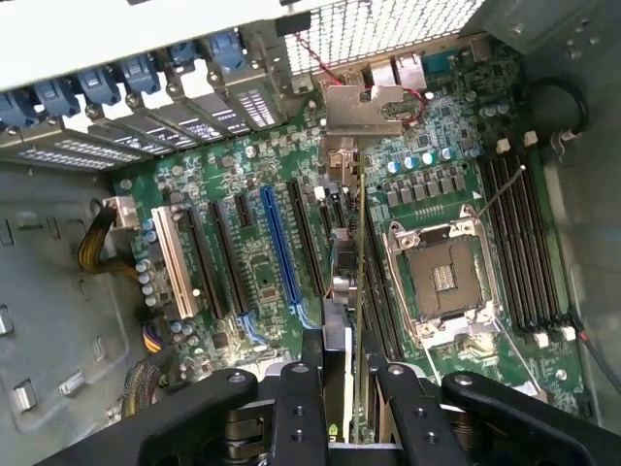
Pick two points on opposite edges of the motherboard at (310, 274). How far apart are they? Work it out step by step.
Physical size ≈ 32.0 cm
Edges: (149, 308), (553, 223)
Size in the image = √((553 - 149)² + (308 - 223)²) = 413 px
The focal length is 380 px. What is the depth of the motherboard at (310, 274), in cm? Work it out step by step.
Depth = focal length · physical size / size in the image = 380 · 32.0 / 413 = 29.4 cm
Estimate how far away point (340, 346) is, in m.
0.13
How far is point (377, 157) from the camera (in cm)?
28.7
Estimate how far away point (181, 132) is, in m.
0.24
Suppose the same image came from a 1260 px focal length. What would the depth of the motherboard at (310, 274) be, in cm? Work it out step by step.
Depth = focal length · physical size / size in the image = 1260 · 32.0 / 413 = 97.6 cm
